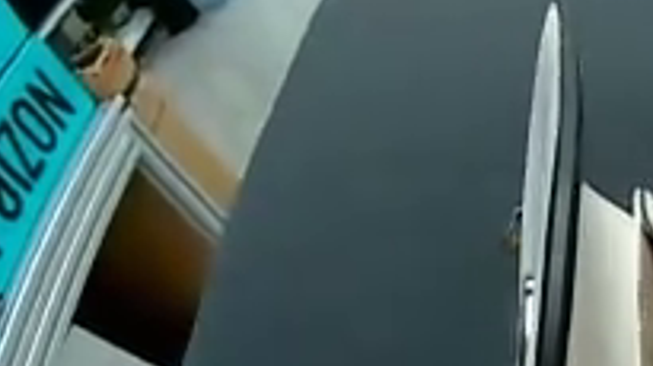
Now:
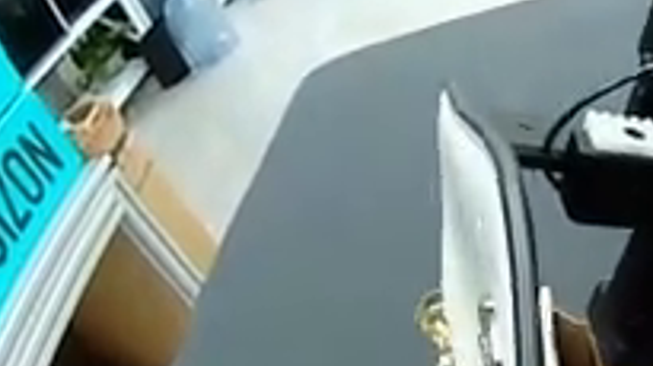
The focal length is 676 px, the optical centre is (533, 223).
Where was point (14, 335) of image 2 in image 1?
[34, 290]
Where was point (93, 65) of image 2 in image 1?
[100, 18]
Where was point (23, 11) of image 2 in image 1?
out of view
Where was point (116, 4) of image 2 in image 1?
out of view
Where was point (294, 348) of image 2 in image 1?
[333, 270]
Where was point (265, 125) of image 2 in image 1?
[280, 62]
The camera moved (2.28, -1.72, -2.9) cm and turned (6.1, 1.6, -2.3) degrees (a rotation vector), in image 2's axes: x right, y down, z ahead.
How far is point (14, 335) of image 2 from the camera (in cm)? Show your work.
Match in image 1: (34, 290)
Lens distortion: too large to triangulate
Depth ≈ 62.7 cm
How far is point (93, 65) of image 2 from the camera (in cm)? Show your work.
Match in image 1: (100, 18)
Lens distortion: too large to triangulate
Depth ≈ 292.3 cm
